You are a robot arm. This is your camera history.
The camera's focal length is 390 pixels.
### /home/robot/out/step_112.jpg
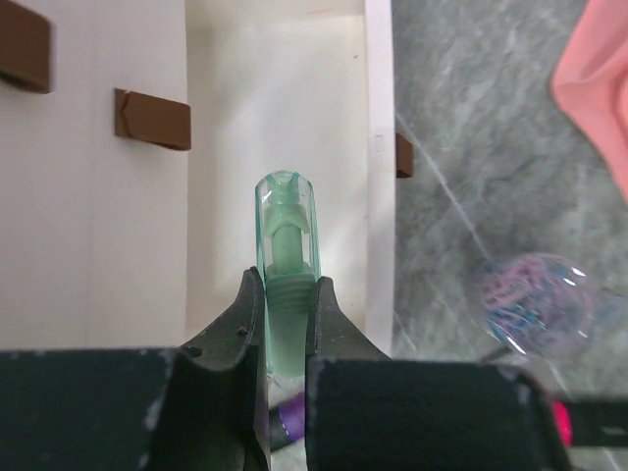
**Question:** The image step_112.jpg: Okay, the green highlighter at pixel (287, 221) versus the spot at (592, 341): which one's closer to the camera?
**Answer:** The green highlighter at pixel (287, 221)

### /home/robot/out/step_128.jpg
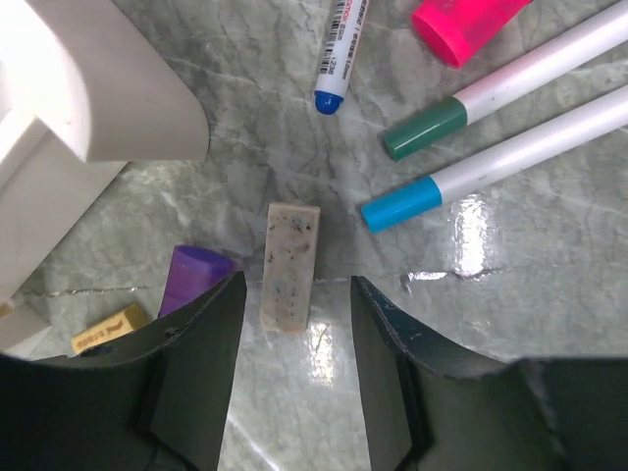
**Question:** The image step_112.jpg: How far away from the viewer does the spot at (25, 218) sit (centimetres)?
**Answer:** Approximately 11.8 cm

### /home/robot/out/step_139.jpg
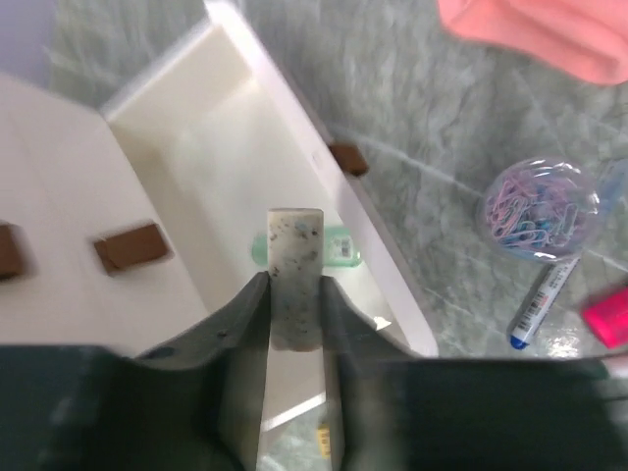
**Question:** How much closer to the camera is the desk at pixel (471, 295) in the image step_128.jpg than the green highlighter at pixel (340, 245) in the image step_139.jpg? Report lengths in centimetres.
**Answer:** 12.8 cm

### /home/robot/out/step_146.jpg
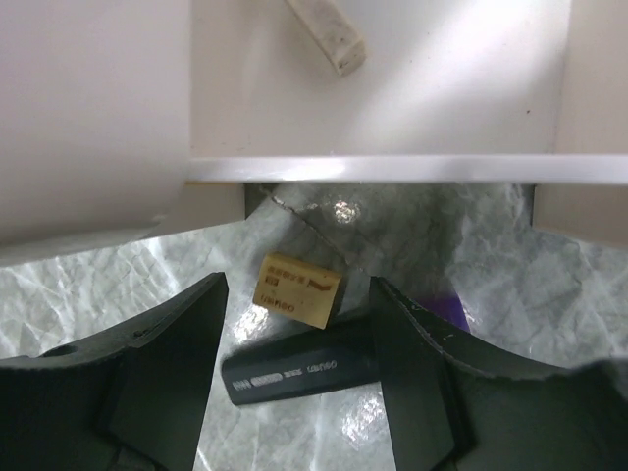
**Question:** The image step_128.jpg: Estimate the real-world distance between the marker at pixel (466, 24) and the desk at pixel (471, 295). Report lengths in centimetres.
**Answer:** Approximately 10.5 cm

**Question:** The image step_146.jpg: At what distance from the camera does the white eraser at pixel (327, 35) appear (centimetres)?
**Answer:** Approximately 12.4 cm

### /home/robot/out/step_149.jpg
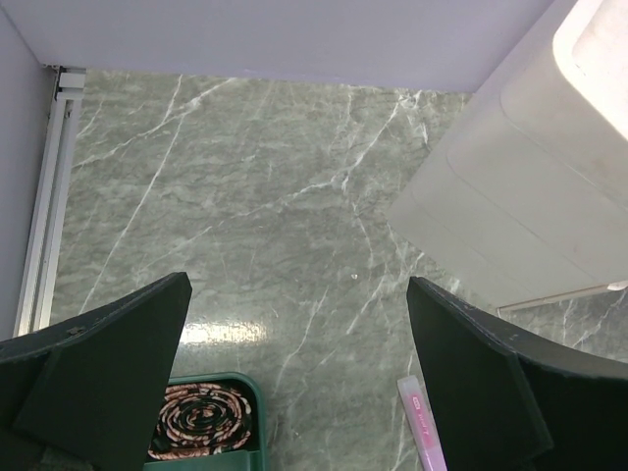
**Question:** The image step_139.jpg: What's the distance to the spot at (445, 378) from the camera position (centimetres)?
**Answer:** Approximately 3.2 cm

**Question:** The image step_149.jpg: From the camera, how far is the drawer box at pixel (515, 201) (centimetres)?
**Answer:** Approximately 31.5 cm

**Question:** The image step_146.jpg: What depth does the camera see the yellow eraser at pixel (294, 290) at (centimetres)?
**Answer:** Approximately 15.5 cm

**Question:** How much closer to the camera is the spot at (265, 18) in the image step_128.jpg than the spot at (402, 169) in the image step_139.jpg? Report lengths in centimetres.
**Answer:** 13.0 cm

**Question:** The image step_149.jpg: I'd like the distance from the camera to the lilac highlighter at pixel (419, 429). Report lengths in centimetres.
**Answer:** Approximately 40.8 cm

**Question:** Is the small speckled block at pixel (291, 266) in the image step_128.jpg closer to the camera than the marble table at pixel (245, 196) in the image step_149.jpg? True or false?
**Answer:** True

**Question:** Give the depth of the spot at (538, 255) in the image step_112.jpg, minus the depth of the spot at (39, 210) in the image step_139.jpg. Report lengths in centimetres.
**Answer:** 5.2 cm

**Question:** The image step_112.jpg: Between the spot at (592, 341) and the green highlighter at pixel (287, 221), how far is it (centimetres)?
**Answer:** Approximately 23.7 cm

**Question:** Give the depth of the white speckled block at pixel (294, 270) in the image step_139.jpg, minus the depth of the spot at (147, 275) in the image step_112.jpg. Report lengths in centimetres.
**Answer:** -4.5 cm

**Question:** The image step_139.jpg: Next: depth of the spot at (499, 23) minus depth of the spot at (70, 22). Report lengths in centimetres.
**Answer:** Approximately -12.4 cm

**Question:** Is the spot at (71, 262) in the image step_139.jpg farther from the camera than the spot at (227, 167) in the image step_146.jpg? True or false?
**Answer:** True

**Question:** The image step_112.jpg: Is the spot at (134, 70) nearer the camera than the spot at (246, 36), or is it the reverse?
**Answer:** The spot at (134, 70)

